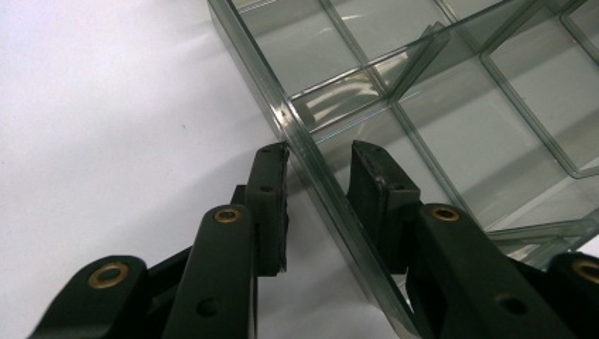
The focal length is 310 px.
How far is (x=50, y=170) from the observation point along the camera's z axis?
106mm

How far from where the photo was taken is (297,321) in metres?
0.100

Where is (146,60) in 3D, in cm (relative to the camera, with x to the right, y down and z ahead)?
(-6.1, -4.3, 12.1)

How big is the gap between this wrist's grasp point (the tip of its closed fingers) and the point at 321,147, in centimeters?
1.1

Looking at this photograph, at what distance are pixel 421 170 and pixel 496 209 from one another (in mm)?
32

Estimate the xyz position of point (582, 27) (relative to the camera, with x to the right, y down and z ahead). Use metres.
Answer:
(0.132, -0.066, 0.142)

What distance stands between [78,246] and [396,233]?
0.331 ft

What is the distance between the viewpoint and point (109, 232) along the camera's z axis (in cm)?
10.3

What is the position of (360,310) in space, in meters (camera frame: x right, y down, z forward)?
(0.021, 0.047, 0.103)

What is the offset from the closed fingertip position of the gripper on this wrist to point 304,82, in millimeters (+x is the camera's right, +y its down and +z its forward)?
(-8, -37, 11)

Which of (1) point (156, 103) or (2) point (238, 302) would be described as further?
(1) point (156, 103)

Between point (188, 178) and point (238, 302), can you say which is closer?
point (238, 302)

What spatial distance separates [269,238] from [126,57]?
9.9 centimetres

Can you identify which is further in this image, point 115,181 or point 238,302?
point 115,181

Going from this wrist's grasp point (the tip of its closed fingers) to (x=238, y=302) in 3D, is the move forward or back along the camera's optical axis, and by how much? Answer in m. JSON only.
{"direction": "back", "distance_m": 0.064}

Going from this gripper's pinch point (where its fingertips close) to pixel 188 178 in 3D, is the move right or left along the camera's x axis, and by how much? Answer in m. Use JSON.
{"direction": "left", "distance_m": 0.050}

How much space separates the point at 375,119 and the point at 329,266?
0.058 metres

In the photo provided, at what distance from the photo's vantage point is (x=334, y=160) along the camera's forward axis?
0.376ft

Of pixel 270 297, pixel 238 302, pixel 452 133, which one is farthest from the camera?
pixel 452 133

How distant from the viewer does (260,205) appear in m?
0.073

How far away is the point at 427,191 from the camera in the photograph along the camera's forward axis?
11.5 cm

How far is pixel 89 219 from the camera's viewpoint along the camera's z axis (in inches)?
4.07

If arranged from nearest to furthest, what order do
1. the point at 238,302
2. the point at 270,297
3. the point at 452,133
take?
the point at 238,302 < the point at 270,297 < the point at 452,133

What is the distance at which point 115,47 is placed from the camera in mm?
121

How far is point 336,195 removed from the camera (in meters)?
0.068

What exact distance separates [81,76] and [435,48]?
0.127 m

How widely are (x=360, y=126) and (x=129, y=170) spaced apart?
8.7 centimetres
